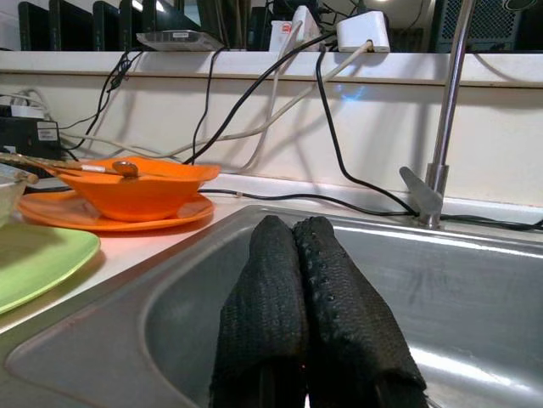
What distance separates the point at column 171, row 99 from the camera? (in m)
0.637 metres
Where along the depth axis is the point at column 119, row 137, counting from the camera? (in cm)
69.1 centimetres
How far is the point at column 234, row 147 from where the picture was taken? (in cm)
62.0 centimetres
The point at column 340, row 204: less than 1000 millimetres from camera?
Yes
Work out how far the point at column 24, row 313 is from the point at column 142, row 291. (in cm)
7.0 centimetres
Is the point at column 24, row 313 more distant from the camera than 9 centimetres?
Yes
